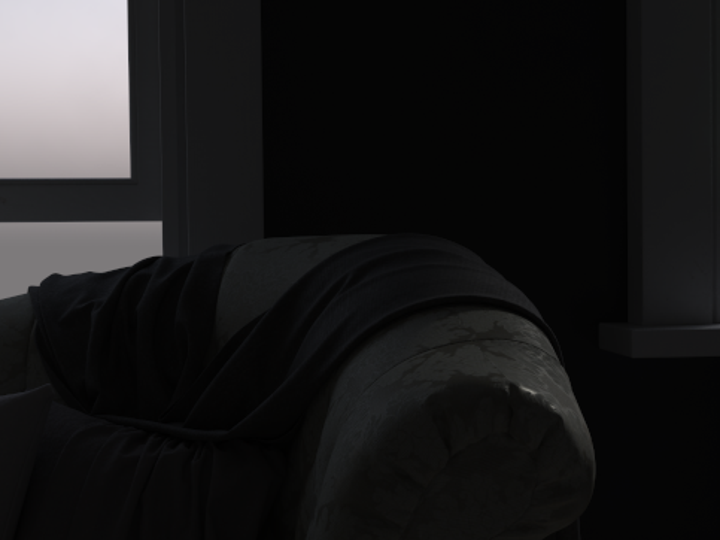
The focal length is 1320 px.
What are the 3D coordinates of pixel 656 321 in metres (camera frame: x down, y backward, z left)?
(0.13, -3.25, -0.74)

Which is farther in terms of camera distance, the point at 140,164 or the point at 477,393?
the point at 140,164

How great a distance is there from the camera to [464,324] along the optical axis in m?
1.94

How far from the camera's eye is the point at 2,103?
3.23 m

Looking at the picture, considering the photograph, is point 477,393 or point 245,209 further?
point 245,209

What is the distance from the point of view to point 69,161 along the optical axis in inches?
128

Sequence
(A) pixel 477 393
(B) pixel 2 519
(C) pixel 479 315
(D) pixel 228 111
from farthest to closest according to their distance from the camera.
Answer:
1. (D) pixel 228 111
2. (B) pixel 2 519
3. (C) pixel 479 315
4. (A) pixel 477 393

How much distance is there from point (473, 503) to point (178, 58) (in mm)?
1824

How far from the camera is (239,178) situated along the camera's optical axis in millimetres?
3168

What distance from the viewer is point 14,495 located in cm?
225

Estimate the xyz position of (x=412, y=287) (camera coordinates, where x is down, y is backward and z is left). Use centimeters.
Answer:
(3, -209, -8)

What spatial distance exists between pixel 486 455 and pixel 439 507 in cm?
9

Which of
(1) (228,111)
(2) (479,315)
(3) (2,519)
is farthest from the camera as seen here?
(1) (228,111)

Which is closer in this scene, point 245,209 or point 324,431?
point 324,431

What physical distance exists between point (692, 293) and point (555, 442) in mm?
1725

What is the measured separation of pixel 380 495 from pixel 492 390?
7.7 inches

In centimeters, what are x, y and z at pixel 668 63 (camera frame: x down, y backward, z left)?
(-51, -325, -76)

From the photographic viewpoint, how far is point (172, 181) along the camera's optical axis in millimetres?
3183

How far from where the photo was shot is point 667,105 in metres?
3.25

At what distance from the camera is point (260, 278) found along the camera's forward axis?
8.06ft

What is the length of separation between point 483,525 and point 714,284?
183 centimetres

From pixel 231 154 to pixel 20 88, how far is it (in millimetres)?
539

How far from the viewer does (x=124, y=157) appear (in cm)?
325
